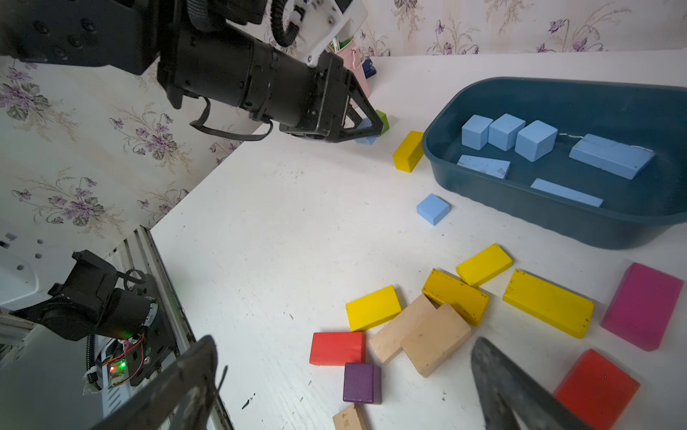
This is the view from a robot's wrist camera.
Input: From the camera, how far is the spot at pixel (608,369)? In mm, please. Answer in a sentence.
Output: Relative to the camera, the spot at pixel (608,369) sits at a depth of 183 mm.
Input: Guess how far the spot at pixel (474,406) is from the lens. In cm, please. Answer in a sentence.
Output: Looking through the camera, the spot at pixel (474,406) is about 20.8 cm away.
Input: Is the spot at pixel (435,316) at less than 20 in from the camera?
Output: Yep
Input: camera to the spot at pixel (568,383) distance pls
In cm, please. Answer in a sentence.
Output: The z-distance from the camera to the spot at pixel (568,383) is 18.7 cm.
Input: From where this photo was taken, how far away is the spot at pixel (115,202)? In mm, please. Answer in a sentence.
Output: The camera is separated from the spot at pixel (115,202) by 579 mm.
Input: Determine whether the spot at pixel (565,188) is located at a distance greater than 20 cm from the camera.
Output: Yep
